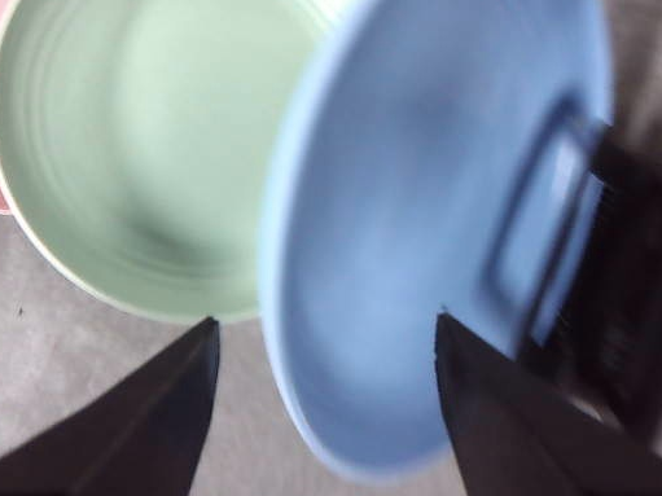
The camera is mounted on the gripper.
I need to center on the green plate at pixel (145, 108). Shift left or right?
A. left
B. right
A
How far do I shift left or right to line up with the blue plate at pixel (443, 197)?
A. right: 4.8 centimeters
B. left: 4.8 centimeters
A
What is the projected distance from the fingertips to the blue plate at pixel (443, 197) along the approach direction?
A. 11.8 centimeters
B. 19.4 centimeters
A
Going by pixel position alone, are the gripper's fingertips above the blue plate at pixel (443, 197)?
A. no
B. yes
A
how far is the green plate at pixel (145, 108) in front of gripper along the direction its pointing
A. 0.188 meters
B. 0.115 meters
A
